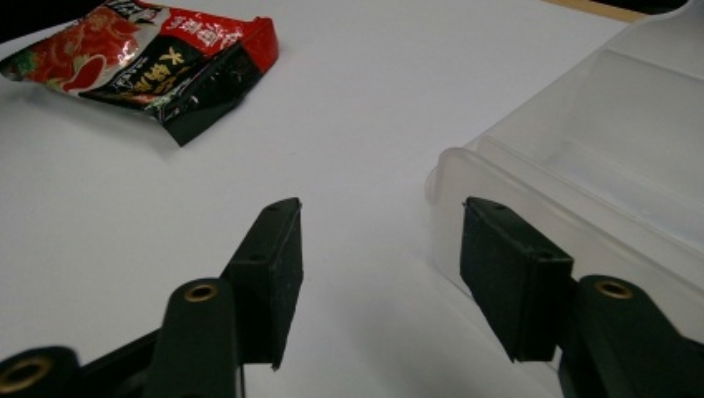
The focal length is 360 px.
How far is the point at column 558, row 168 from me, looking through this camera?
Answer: around 8.7 inches
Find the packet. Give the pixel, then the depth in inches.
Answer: column 156, row 57, 12.4 inches
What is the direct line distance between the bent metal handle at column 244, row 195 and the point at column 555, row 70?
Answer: no bent metal handle in this image
